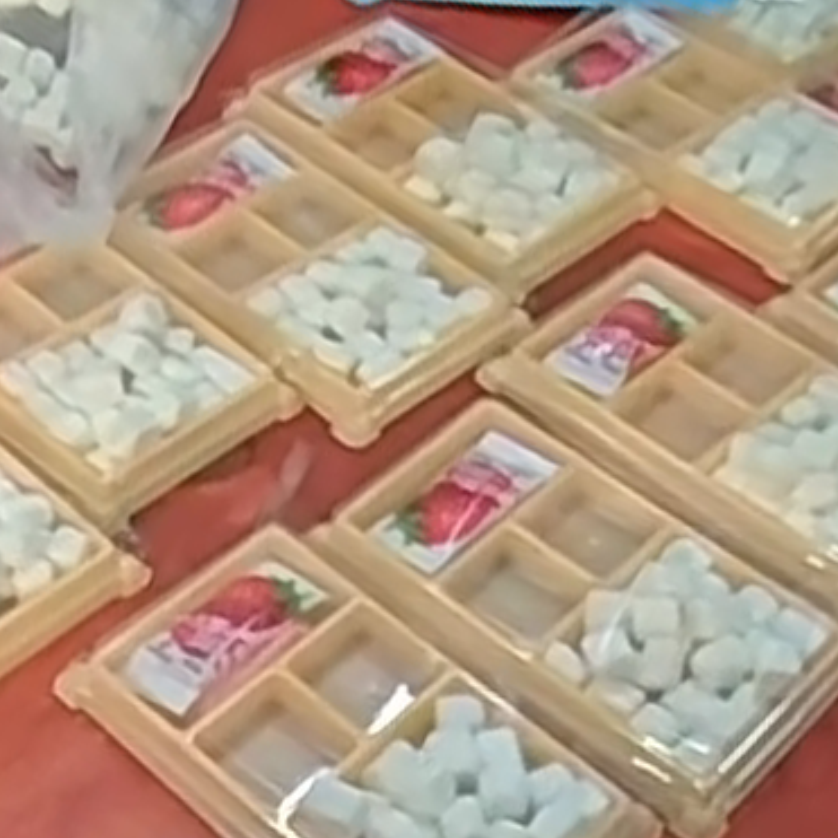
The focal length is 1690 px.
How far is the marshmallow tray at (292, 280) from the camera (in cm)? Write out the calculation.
Edges: (172, 152), (444, 387)
True size ≈ 11.7 cm
Size in pixels = √((444 - 172)² + (387 - 152)²) = 359 px
Depth = focal length · true size / size in pixels = 1690 · 11.7 / 359 = 55.1 cm
